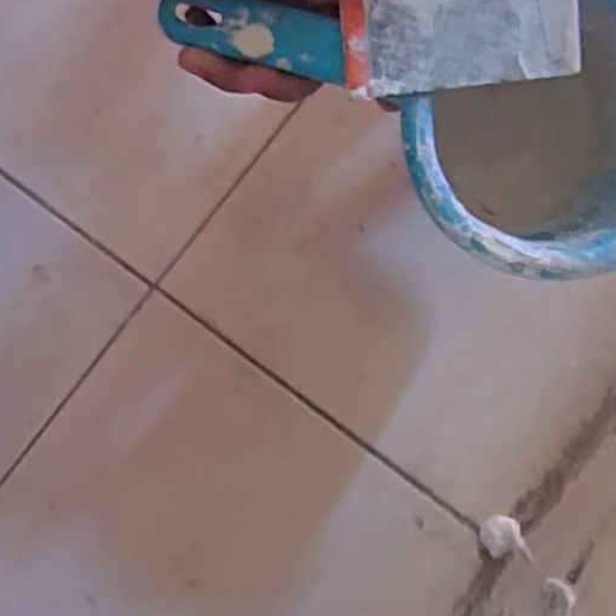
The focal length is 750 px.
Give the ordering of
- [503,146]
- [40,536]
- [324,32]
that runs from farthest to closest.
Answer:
[40,536] > [503,146] > [324,32]

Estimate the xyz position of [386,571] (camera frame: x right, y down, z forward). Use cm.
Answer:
(5.1, 17.0, 49.9)

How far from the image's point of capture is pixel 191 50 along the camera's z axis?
328 millimetres

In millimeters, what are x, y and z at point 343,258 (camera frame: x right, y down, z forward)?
(25, -35, 527)

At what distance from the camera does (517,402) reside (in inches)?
20.56

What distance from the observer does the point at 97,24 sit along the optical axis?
0.54 metres

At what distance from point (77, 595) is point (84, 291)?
0.655 ft

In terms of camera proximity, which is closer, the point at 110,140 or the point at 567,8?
the point at 567,8

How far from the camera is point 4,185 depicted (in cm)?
52.8

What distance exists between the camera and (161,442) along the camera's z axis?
1.659 feet

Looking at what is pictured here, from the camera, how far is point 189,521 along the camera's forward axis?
49.9 centimetres

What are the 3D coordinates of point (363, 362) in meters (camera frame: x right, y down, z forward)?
(0.038, 0.037, 0.521)

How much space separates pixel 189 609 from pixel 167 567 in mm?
30

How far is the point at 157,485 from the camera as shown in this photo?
0.50 metres

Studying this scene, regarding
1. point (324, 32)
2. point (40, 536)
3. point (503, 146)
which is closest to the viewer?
point (324, 32)

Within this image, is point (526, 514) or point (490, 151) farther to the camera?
point (526, 514)

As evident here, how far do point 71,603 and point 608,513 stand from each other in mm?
337

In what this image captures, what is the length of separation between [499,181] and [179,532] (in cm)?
30.4

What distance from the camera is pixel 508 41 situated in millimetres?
322

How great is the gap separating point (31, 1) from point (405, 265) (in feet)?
1.12

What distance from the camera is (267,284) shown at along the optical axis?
20.61 inches

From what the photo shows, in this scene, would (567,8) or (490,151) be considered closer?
(567,8)

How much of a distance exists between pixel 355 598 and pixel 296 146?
307 mm
